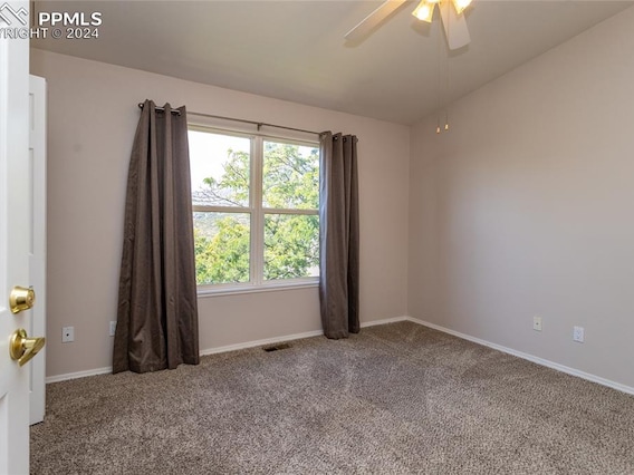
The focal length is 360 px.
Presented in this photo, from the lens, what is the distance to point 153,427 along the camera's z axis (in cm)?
206

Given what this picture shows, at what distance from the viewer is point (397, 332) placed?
3.98 m

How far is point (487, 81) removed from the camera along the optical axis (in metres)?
3.54

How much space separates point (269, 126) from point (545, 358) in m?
3.30

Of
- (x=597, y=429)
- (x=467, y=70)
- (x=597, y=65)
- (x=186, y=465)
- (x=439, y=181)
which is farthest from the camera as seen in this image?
(x=439, y=181)

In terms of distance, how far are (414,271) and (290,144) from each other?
2.15 metres

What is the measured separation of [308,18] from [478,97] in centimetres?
204

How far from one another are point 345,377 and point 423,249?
6.83 feet

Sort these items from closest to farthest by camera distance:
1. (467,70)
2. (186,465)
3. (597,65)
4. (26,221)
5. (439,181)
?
(26,221) → (186,465) → (597,65) → (467,70) → (439,181)

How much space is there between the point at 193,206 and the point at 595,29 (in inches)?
140

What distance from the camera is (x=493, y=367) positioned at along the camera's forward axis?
3016mm

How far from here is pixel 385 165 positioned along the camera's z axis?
432cm

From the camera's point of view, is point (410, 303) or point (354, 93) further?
point (410, 303)

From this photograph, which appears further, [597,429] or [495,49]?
[495,49]

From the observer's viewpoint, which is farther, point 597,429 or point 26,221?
point 597,429

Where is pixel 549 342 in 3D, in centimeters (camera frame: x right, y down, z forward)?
(201, 91, 309)

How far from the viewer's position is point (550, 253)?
308 cm

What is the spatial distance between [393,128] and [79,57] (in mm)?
3196

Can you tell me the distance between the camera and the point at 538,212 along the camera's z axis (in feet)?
10.4

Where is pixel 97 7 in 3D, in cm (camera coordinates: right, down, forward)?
(-140, -147, 229)

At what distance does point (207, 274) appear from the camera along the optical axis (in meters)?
3.32

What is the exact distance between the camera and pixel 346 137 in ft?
12.8

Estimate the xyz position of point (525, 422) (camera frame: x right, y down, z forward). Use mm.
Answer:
(1253, 1112, 2149)
